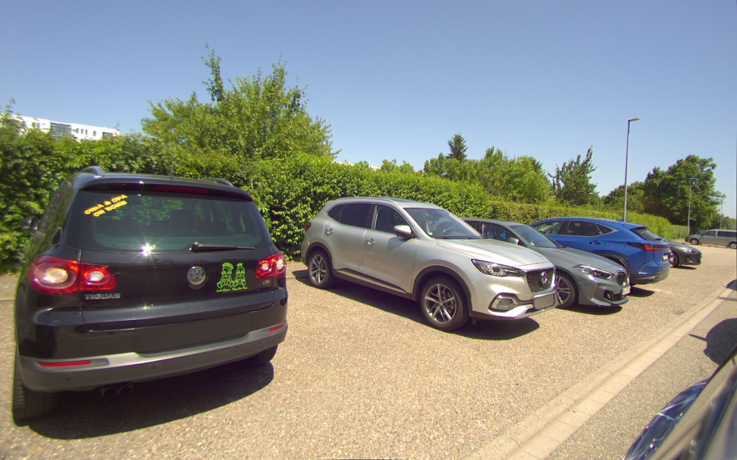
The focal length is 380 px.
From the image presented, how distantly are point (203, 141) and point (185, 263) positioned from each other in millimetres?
8848

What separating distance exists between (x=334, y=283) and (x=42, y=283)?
4.93 meters

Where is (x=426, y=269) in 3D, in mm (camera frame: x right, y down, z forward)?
(847, 567, 5122)

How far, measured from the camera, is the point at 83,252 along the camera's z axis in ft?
7.02

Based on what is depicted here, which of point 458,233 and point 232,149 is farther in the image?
point 232,149

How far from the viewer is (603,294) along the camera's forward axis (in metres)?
6.32

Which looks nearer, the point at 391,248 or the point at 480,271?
the point at 480,271

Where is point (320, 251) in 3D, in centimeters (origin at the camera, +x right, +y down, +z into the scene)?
(-78, 45, 693)

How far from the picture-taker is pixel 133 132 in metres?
7.48

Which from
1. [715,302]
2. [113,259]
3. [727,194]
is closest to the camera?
[113,259]

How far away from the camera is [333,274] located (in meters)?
6.69

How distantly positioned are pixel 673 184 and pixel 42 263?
93.0 meters

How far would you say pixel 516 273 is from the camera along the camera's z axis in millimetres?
4582

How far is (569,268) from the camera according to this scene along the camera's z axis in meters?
6.55

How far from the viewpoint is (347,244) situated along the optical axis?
6.35 meters

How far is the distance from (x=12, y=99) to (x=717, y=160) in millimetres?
93687

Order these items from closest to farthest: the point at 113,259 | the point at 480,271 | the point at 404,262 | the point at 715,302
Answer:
1. the point at 113,259
2. the point at 480,271
3. the point at 404,262
4. the point at 715,302

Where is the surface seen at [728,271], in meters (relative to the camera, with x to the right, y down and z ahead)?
(13.74, 1.65, 14.35)

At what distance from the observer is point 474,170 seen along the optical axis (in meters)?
17.7

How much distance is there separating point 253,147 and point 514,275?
8.15 m

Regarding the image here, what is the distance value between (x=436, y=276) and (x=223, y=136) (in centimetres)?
764

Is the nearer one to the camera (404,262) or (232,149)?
(404,262)

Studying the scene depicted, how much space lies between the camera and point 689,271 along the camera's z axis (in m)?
13.3
